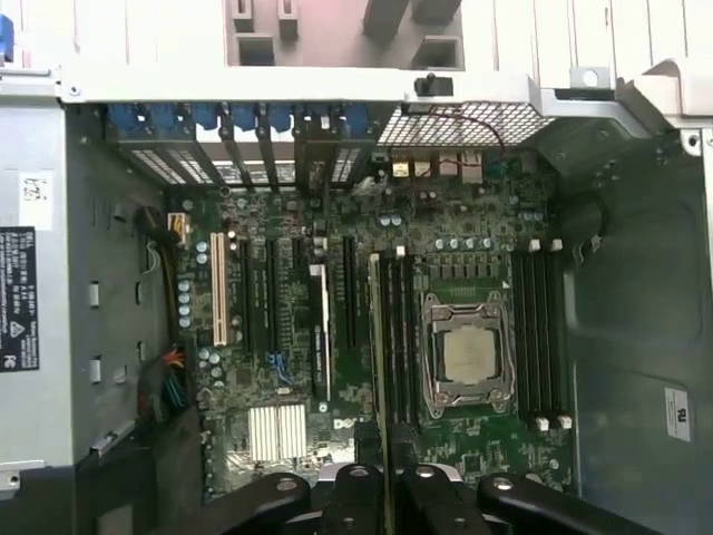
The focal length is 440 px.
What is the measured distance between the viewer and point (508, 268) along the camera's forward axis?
1.238ft

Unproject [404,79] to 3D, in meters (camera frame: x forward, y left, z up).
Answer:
(0.216, -0.025, 0.095)

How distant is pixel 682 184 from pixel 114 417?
347mm

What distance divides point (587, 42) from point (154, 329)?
1.497 feet

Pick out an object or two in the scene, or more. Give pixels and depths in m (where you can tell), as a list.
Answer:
- processor socket [468,353]: 0.362 m
- stick [379,333]

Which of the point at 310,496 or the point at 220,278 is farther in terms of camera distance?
the point at 220,278

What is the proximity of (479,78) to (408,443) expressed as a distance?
179 mm

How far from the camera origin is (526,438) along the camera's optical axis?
373mm

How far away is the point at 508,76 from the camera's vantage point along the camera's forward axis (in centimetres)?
22.2

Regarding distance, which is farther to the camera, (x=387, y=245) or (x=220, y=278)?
(x=387, y=245)

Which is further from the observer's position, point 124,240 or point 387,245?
point 387,245

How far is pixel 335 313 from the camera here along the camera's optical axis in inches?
14.12

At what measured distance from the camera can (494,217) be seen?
1.239 ft

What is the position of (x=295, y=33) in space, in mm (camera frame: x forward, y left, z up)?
(370, 50, 202)

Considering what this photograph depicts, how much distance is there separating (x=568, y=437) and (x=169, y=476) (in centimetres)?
31.8

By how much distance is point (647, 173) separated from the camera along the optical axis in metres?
0.282

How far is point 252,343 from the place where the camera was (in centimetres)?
34.5

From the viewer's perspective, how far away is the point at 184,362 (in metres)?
0.319
